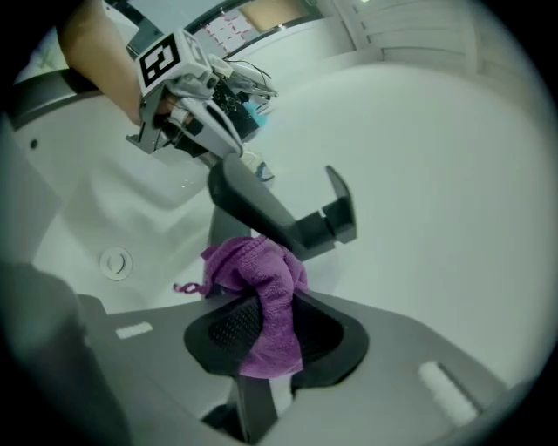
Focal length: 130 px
<question>What's the camera depth reading for the cloth at pixel (261, 293)? I need it in meters. Roughly is fine. Number only.</question>
<answer>0.08</answer>
<question>What's the camera depth reading for point (181, 263)? I need it in meters. Roughly is fine. Number only.</question>
<answer>0.18</answer>
<question>What's the camera depth reading for point (261, 274)? I need it in meters. Roughly is fine. Number only.</question>
<answer>0.08</answer>
<question>What's the camera depth reading for point (396, 222)? I need it in meters. Roughly is fine. Number only.</question>
<answer>0.15</answer>
<question>What's the camera depth reading for point (310, 250)? I need it in meters. Roughly is fine. Number only.</question>
<answer>0.14</answer>
<question>What's the camera depth reading for point (271, 174)? I need it in meters. Roughly is fine. Number only.</question>
<answer>0.33</answer>
<question>How far apart, point to point, are point (181, 263) and point (374, 192)? I need it in meters. Roughly is fine. Number only.</question>
<answer>0.34</answer>
